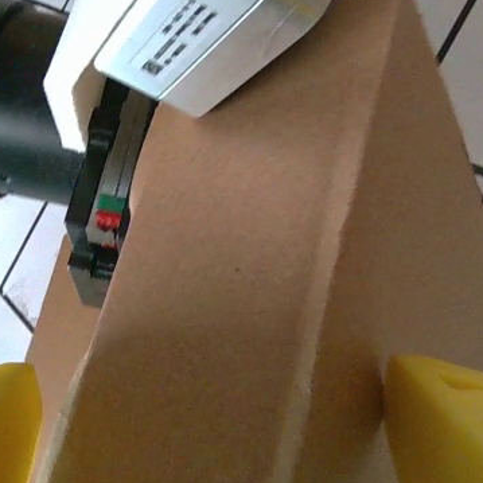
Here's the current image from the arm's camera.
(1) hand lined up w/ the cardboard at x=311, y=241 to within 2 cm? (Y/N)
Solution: N.
